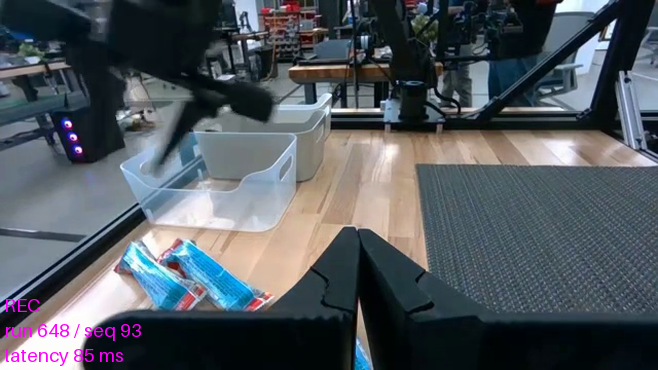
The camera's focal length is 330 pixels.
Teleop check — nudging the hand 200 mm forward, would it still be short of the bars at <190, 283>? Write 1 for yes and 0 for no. 0
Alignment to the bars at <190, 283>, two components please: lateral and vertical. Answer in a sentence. 143 mm left and 135 mm down should do it.
